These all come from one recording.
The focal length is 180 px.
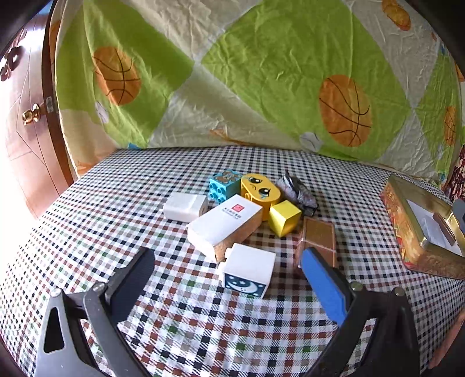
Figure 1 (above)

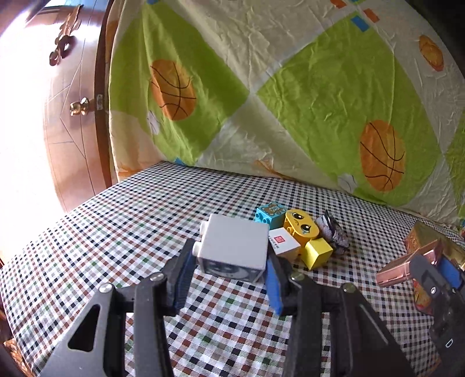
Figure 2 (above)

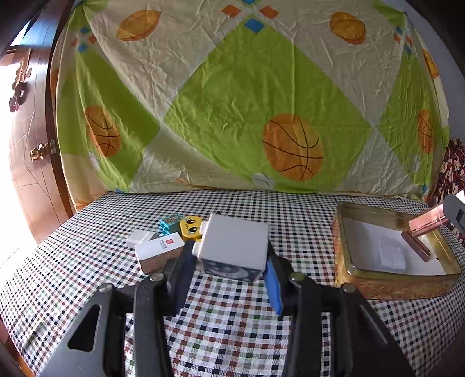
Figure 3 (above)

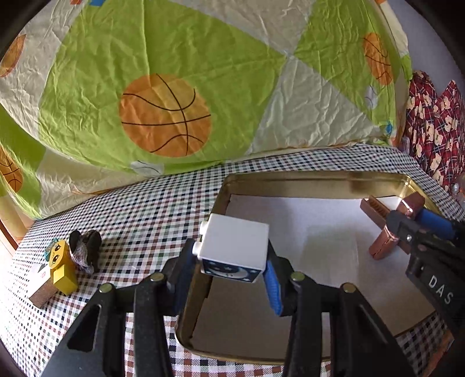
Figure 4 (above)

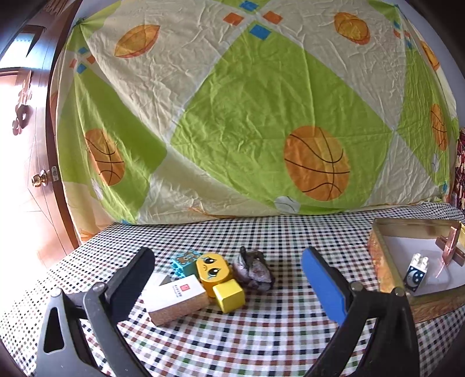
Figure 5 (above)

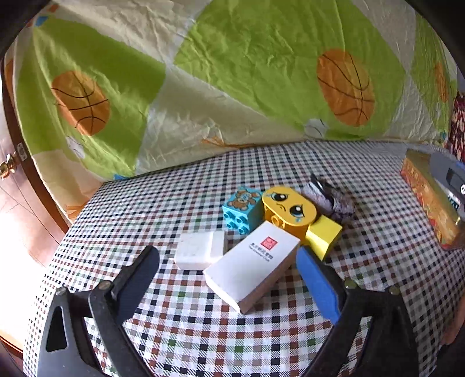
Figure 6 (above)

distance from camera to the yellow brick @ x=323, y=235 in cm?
13.6 cm
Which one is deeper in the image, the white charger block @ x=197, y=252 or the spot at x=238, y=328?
the white charger block @ x=197, y=252
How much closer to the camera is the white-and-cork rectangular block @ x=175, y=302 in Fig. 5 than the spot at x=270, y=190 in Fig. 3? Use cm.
29.8 cm
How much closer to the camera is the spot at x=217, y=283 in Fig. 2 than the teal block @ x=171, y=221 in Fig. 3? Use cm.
12.6 cm
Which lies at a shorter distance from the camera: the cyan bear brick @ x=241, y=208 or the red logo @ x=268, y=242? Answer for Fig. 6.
the red logo
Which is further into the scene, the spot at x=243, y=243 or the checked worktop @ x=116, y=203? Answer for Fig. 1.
the checked worktop @ x=116, y=203
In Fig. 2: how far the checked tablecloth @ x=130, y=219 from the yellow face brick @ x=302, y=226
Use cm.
25.7 cm
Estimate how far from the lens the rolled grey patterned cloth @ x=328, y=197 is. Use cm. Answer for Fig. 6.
16.5 cm
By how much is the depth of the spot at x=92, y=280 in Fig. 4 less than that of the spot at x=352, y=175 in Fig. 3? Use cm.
22.7 cm
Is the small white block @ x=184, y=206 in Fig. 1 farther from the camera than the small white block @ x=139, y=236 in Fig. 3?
no
